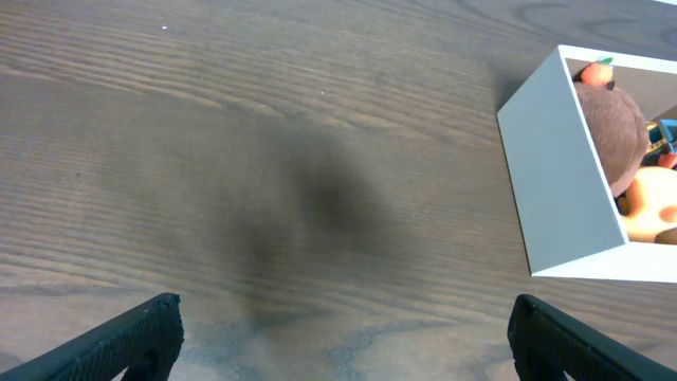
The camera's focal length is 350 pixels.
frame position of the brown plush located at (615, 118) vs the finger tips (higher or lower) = higher
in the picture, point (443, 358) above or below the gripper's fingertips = below
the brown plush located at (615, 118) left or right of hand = right
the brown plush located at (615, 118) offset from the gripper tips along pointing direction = 8.2 inches
